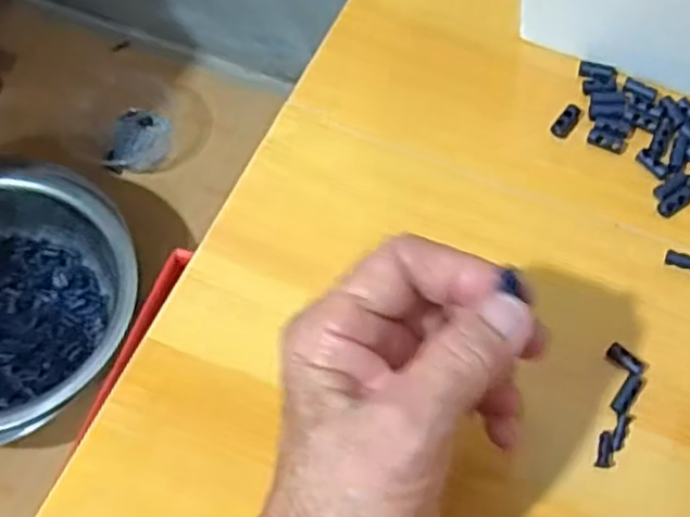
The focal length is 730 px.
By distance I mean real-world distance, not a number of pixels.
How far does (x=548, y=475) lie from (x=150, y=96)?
2.847 ft

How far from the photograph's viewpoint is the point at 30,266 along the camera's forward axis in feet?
3.09

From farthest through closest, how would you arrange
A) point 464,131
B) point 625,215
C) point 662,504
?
point 464,131
point 625,215
point 662,504

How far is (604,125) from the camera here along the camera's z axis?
37.1 cm

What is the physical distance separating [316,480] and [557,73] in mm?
266

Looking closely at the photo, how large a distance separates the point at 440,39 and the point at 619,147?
4.63 inches

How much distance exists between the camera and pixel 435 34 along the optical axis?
418 millimetres

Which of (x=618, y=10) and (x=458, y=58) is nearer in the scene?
(x=618, y=10)

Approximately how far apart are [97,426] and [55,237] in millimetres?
667

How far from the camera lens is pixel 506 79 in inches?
15.66

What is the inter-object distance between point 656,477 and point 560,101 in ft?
0.66

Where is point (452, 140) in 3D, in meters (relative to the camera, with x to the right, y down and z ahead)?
(0.060, -0.062, 0.393)

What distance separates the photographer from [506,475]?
32.0 cm

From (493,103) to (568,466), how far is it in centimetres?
19.8

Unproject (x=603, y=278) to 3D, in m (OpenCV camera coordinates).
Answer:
(0.128, 0.009, 0.340)

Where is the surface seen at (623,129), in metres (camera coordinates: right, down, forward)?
(0.147, -0.068, 0.367)

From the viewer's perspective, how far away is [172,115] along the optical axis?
1.08m

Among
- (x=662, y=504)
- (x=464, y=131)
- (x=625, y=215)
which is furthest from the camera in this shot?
(x=464, y=131)

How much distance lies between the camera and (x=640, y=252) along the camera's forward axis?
0.34 metres

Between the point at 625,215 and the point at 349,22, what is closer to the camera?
the point at 625,215

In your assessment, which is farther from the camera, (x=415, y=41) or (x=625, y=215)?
(x=415, y=41)

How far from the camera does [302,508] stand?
227mm

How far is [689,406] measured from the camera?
0.31 metres
